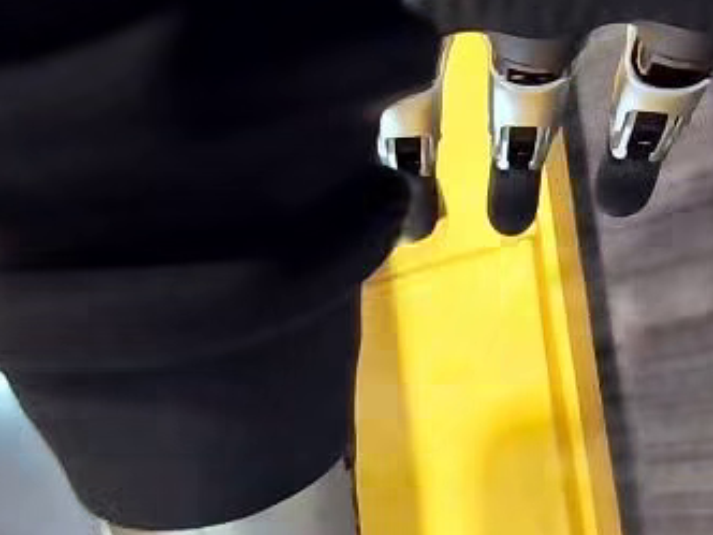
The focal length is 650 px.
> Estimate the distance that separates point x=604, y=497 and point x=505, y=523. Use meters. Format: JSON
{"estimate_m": 0.076}
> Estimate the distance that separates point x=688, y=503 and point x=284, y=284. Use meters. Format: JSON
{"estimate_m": 0.626}
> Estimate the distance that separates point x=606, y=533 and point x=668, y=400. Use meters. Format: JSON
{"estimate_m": 0.196}
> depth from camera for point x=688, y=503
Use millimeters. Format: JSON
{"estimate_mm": 547}
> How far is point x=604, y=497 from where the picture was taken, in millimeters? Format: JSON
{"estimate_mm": 441}
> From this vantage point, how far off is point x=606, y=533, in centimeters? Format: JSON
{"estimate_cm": 42.9}
